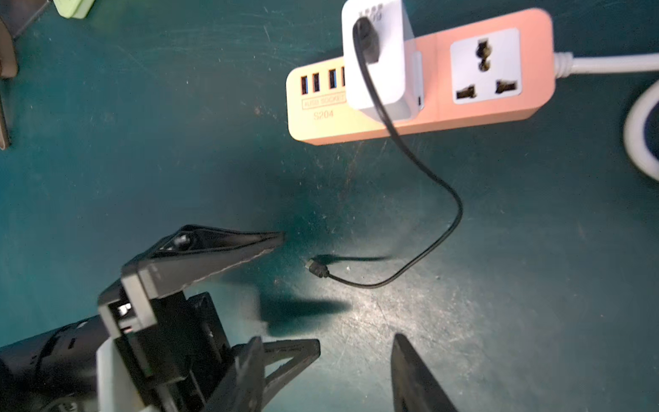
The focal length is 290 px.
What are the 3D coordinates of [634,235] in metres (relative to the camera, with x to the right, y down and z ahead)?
(0.168, 0.015, 0.163)

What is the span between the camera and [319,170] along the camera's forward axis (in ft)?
0.765

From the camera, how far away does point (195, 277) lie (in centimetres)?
16.3

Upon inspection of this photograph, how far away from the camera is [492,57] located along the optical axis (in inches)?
6.20

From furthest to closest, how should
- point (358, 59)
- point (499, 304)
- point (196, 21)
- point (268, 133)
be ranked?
point (196, 21), point (268, 133), point (499, 304), point (358, 59)

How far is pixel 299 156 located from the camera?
24.0 cm

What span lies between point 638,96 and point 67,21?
0.584 metres

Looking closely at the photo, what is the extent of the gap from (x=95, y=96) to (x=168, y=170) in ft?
0.518

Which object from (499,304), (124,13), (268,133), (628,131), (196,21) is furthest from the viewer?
(124,13)

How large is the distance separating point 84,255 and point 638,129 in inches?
21.34

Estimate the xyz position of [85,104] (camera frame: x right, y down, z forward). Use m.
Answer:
(-0.316, -0.123, 0.354)

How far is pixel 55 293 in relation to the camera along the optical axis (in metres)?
0.403

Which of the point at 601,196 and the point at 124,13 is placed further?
the point at 124,13

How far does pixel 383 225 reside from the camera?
216 millimetres

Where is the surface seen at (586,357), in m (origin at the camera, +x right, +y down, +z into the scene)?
(0.151, 0.083, 0.175)

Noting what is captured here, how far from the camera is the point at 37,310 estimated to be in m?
0.426

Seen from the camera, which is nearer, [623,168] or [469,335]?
[623,168]

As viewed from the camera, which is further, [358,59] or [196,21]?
[196,21]

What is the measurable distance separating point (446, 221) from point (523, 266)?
50mm

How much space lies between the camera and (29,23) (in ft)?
1.299

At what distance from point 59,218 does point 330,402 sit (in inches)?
16.90

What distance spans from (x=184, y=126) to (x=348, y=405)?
0.937ft

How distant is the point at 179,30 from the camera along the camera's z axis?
0.284m
